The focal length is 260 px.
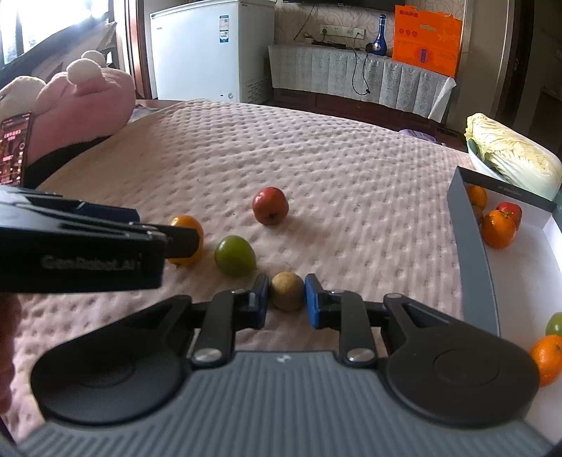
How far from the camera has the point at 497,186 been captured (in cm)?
22.9

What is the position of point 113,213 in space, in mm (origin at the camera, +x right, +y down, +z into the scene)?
(-117, -2, 150)

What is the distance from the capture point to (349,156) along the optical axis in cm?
32.8

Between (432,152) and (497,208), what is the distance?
0.163m

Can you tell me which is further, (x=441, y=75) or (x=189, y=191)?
(x=441, y=75)

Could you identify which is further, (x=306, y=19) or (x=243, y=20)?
(x=306, y=19)

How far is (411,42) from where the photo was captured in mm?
1165

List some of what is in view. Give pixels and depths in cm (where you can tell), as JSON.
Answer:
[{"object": "phone", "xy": [13, 154]}, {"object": "orange fruit", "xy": [188, 221]}, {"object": "grey box", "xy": [472, 246], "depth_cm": 16.9}, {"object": "green fruit", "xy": [234, 255], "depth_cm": 17.4}, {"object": "brownish kiwi-like fruit", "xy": [286, 290], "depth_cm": 13.4}, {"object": "red apple", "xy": [270, 206], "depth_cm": 21.2}]

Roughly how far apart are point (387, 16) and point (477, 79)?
2.647ft

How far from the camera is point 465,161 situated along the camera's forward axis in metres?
0.348

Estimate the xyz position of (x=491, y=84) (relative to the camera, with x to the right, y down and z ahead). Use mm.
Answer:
(1537, -974, 1291)

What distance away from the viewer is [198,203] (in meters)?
0.245

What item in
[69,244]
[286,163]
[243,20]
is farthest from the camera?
[243,20]

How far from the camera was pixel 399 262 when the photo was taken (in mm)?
194

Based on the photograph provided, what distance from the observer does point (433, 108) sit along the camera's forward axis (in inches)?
52.25

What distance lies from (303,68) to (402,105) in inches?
27.56

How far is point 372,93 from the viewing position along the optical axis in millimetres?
1464

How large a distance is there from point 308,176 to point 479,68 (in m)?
1.995
